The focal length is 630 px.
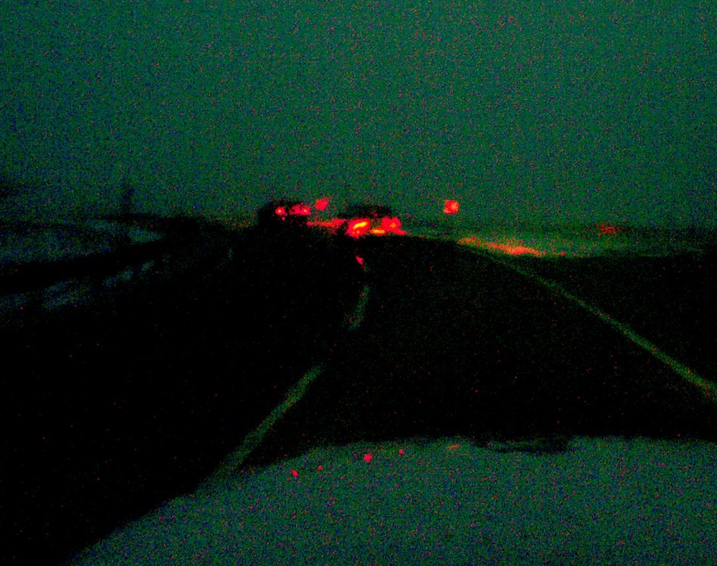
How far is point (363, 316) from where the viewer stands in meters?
9.30

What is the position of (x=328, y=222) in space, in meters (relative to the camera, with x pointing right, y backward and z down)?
(-1.78, -40.80, -3.76)

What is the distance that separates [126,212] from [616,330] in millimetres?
9297

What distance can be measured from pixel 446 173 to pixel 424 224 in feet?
7.19

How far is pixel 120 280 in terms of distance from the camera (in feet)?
42.5

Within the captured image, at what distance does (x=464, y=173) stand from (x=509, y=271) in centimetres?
1172

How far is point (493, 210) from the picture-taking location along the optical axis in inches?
965

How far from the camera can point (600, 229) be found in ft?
67.9

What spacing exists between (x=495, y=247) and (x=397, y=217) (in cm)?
415

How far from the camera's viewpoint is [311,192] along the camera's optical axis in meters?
40.3

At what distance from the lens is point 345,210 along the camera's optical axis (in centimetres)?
3603

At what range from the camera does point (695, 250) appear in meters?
20.1

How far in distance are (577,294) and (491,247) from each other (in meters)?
10.0

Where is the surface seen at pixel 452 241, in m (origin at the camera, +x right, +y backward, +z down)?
(3.29, -22.32, -1.38)

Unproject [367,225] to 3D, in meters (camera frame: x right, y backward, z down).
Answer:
(0.32, -22.03, -1.92)

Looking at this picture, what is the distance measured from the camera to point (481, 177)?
2448 centimetres

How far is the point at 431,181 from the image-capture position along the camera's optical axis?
24.9 meters
